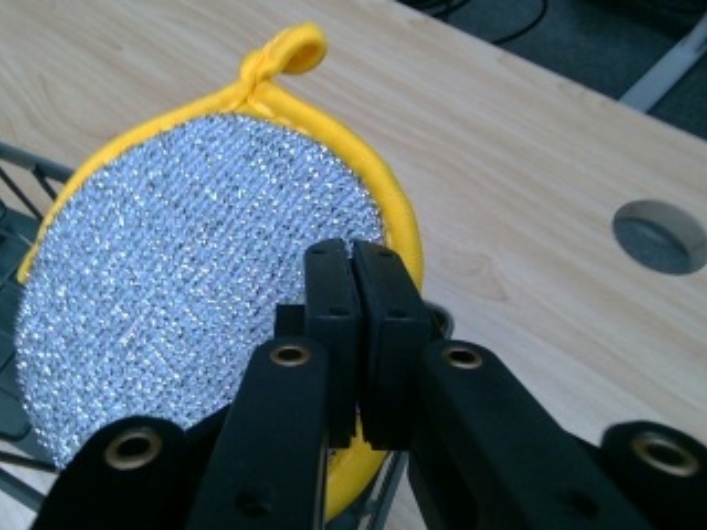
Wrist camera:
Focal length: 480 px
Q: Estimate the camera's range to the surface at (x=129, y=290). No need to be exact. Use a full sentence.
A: The camera's distance to the surface at (x=129, y=290) comes out to 0.13 metres.
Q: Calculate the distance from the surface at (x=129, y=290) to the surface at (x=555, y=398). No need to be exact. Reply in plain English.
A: Straight-line distance, the surface at (x=129, y=290) to the surface at (x=555, y=398): 0.19 metres.
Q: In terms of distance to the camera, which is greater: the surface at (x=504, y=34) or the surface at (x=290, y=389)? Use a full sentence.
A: Between the surface at (x=504, y=34) and the surface at (x=290, y=389), the object deeper in the scene is the surface at (x=504, y=34).
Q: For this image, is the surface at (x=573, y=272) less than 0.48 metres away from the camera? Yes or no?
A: Yes
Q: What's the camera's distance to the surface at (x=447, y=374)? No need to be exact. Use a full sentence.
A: Seen from the camera, the surface at (x=447, y=374) lies at a depth of 0.07 metres.
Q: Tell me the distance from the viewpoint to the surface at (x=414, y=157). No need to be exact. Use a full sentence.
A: The estimated depth of the surface at (x=414, y=157) from the camera is 0.30 metres.
